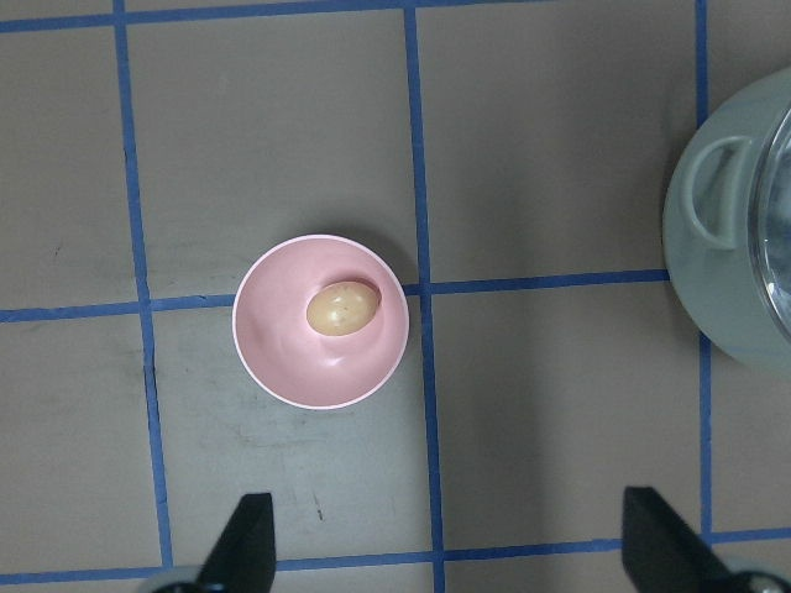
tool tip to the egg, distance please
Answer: The egg is 12.1 in away.
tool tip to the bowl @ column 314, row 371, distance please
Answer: The bowl @ column 314, row 371 is 13.0 in away.
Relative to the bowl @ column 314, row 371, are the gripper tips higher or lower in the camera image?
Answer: In the camera image, the gripper tips appear lower than the bowl @ column 314, row 371.
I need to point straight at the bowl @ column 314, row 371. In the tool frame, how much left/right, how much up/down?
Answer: It's 3.3 in left and 1.5 in down.
